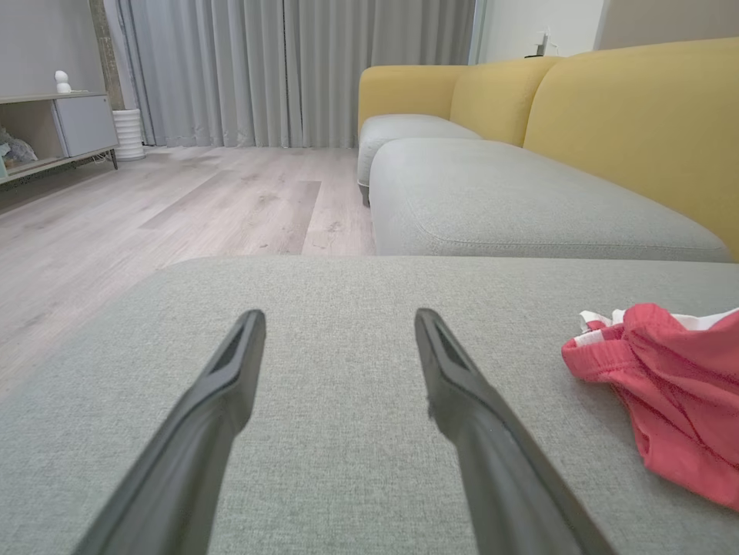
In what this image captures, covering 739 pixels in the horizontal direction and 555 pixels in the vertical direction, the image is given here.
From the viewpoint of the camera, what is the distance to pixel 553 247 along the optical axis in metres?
0.621

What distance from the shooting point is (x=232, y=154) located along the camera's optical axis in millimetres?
3142

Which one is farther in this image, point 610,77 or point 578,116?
point 578,116

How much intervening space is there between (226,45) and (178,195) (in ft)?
6.416

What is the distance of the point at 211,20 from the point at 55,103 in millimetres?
1711

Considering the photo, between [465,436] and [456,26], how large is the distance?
3.884m

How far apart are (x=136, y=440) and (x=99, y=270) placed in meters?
1.242

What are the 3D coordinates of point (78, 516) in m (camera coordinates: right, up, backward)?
(-0.143, -0.117, -0.163)

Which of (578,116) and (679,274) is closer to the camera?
(679,274)

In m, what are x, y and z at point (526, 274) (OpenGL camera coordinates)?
(0.164, 0.003, -0.407)

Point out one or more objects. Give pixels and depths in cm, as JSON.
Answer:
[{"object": "garment", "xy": [717, 401], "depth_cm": 18.8}]

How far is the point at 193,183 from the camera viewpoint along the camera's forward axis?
2202 millimetres

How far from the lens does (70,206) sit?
5.801 feet

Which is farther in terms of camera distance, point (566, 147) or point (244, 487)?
point (566, 147)

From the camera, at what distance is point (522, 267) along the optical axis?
1.422 ft

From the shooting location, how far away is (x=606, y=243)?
629 mm

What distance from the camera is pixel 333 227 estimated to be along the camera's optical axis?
1.618 metres

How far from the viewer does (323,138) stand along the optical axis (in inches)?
139.86
